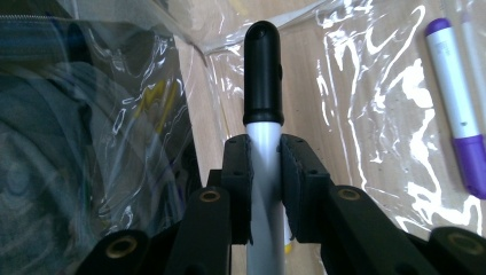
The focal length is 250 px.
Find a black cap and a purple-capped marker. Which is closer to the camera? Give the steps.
Black cap: at (263, 75), depth ≈ 11.2 cm
Purple-capped marker: at (459, 109), depth ≈ 17.8 cm
Depths: 11.2 < 17.8
Closer to the camera: black cap
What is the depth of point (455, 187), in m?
0.191
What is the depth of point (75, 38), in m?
0.302
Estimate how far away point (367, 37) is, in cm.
20.0
